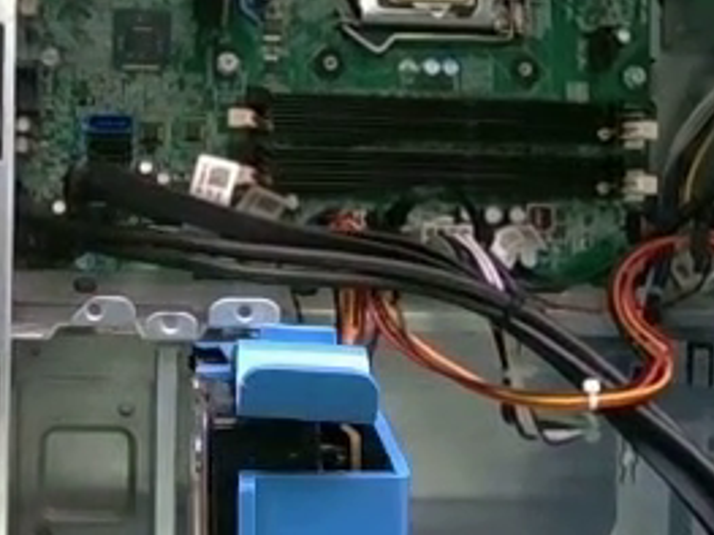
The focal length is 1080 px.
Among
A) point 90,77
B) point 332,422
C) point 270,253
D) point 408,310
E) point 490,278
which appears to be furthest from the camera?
point 408,310

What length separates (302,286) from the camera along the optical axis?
0.337 m

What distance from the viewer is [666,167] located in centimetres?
43.2

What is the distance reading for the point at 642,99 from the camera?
0.433 m

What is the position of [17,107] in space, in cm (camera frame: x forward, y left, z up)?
(38.5, 12.5, 5.9)

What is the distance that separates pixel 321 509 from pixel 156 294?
291 mm

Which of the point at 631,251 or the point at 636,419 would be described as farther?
the point at 631,251

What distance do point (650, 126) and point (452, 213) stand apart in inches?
3.14

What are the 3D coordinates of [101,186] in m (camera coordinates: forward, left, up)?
(0.337, 0.082, 0.026)

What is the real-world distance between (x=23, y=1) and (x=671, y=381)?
278 mm

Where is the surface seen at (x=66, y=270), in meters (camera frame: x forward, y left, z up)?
(0.394, 0.109, -0.001)

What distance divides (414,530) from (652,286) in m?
0.130

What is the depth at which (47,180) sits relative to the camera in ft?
1.273

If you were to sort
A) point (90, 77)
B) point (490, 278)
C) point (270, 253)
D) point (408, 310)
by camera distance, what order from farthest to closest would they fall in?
point (408, 310) > point (90, 77) > point (490, 278) > point (270, 253)

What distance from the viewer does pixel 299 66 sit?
0.408 meters

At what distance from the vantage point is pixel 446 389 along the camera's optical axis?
1.417ft

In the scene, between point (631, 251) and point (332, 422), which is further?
point (631, 251)

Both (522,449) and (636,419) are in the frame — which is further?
(522,449)

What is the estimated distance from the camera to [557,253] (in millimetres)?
425

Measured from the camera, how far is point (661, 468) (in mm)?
338

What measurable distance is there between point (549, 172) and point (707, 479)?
0.138 metres

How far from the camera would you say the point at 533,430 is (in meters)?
0.384

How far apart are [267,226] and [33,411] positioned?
13.3 cm
